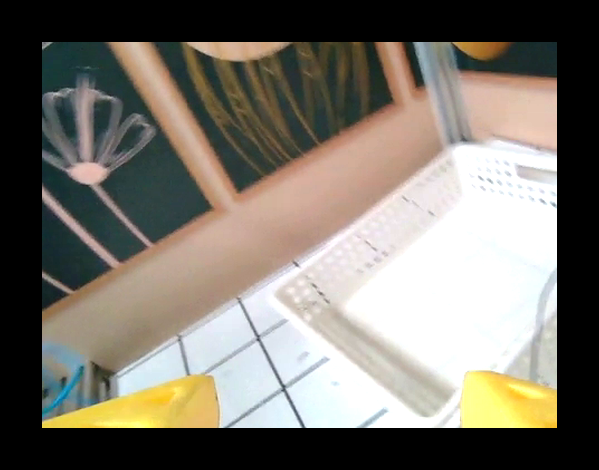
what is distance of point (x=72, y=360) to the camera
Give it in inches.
Around 27 inches.
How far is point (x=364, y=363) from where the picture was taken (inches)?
Around 18 inches.
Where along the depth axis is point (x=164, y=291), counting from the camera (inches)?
Around 28 inches.
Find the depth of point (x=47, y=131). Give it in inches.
Around 22 inches.
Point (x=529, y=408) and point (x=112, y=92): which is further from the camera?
Point (x=112, y=92).
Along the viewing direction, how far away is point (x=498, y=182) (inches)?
Around 22 inches.
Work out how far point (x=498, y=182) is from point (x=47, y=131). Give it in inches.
Around 23 inches.
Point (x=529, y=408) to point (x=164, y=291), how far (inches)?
Around 27 inches.
